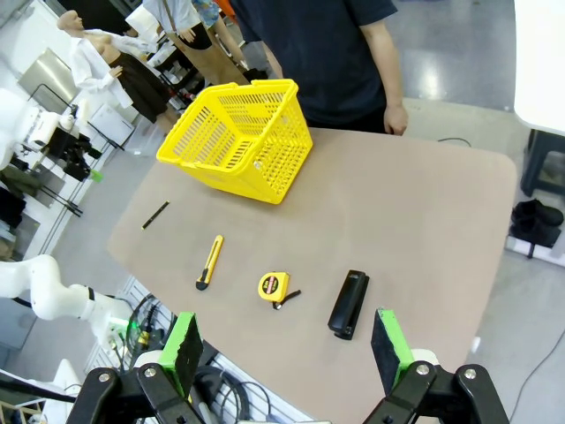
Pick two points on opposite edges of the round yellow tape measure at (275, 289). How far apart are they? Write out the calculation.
Real size ≈ 6.4 cm
Opposite edges: (263, 298), (289, 279)
Size in pixels = √((289 − 263)² + (298 − 279)²) = 32 px
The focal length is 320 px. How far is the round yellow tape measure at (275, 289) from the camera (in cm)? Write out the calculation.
Distance = focal length × real size ÷ size in pixels = 320 × 6.4 ÷ 32 = 64.0 cm
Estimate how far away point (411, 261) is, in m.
0.540
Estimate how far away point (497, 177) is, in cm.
52.1
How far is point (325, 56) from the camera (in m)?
0.774
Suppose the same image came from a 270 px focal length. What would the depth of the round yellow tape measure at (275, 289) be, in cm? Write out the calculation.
Distance = focal length × real size ÷ size in pixels = 270 × 6.4 ÷ 32 = 54.0 cm
